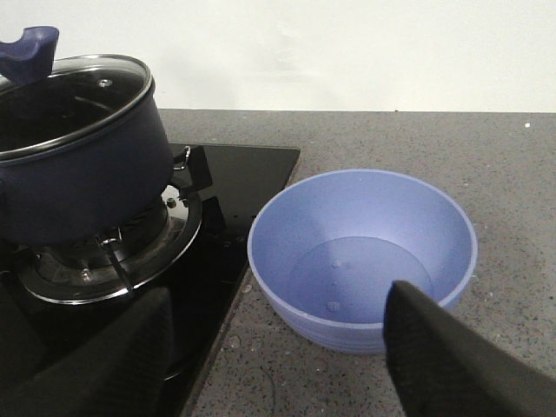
Q: Forward distance along the approach axis, fingertips to the blue bowl at (365, 252)? Answer in a sentence.
A: Measured along the approach axis, the fingertips are short of the blue bowl at (365, 252) by 21.2 centimetres.
Q: do i go right to grab the blue bowl at (365, 252)?
A: yes
